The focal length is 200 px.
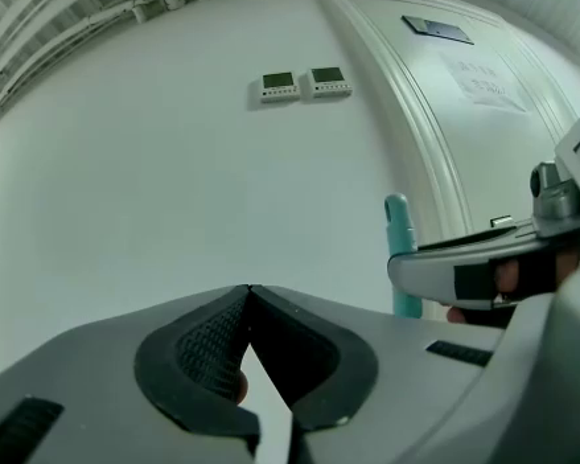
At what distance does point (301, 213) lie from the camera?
1.066ft

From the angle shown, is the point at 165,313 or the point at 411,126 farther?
the point at 411,126

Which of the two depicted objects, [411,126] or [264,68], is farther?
[264,68]

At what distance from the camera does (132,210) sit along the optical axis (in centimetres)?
32.3

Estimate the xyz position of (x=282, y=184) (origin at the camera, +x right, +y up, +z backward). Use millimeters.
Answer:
(-12, 80, -332)

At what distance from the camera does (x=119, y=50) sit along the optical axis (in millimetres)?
431

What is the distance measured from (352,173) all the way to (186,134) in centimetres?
34.1

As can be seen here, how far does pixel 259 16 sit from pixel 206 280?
2.654 feet

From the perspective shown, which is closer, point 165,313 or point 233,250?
point 165,313

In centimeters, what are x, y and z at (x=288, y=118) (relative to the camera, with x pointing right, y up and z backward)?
(0.4, 22.1, -35.4)

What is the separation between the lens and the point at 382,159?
34.1 cm

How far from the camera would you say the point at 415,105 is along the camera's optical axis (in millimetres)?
358

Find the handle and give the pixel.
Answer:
[399,230]

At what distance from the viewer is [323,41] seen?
0.40m

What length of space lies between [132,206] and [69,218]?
23.2cm

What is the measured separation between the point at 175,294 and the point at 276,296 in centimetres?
28.4

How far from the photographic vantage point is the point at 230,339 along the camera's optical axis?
92 millimetres

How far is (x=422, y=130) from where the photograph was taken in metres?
0.34
